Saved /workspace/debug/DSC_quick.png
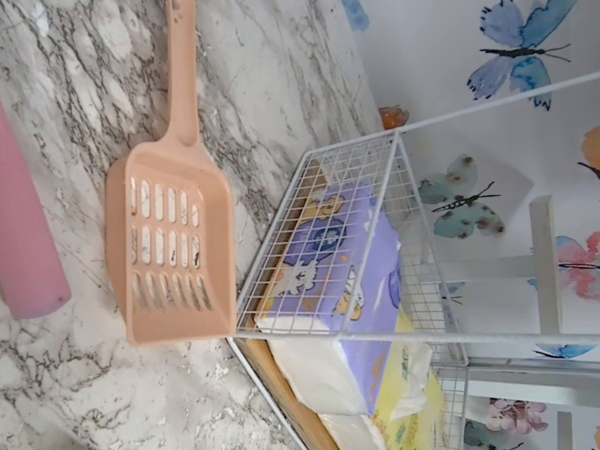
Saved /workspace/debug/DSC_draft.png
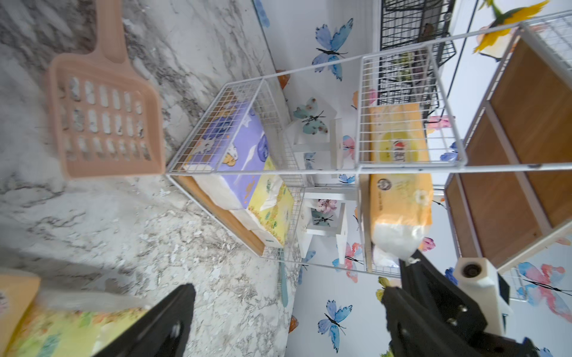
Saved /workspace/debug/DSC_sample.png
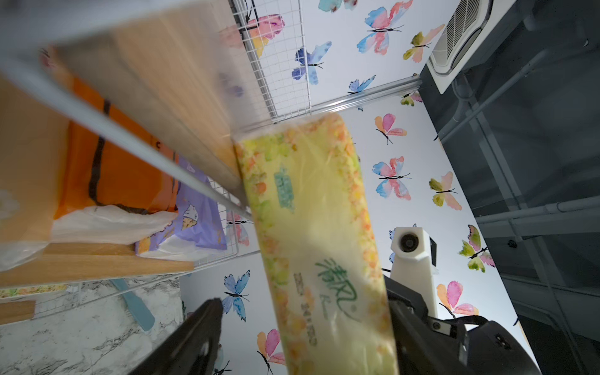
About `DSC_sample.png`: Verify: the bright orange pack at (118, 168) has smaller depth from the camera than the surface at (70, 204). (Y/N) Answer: N
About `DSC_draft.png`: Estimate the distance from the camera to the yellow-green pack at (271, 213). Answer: Roughly 403 millimetres from the viewpoint.
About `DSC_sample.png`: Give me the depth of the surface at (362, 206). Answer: 81 millimetres from the camera.
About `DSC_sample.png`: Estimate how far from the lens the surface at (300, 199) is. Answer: 82 millimetres, roughly.
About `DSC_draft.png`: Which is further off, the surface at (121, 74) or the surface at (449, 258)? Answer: It's the surface at (449, 258).
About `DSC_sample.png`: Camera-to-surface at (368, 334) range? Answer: Looks like 79 millimetres.
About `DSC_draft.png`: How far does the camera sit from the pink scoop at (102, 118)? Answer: 196 millimetres, roughly.
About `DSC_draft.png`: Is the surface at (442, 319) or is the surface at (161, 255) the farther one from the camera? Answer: The surface at (161, 255) lies farther out.
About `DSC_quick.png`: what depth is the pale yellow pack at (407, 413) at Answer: The depth is 372 millimetres.
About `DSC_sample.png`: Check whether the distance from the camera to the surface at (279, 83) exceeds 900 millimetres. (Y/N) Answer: N
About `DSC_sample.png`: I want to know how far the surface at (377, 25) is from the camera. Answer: I'd say 575 millimetres.
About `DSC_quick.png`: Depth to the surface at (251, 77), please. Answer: Around 351 millimetres.
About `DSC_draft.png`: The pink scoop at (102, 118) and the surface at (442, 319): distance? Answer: Roughly 358 millimetres.
